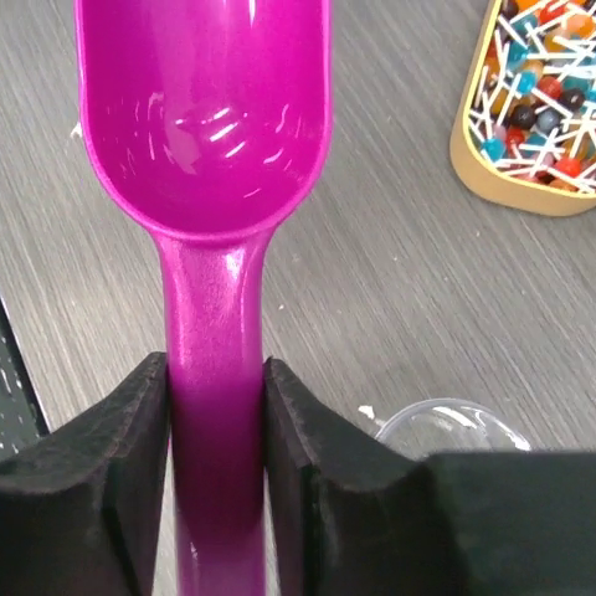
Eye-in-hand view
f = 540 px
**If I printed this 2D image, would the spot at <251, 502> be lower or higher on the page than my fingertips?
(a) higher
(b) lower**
(b) lower

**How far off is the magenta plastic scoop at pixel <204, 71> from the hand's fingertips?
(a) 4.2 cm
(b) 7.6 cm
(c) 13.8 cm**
(b) 7.6 cm

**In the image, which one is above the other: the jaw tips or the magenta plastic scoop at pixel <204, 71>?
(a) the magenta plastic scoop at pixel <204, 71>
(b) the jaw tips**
(a) the magenta plastic scoop at pixel <204, 71>

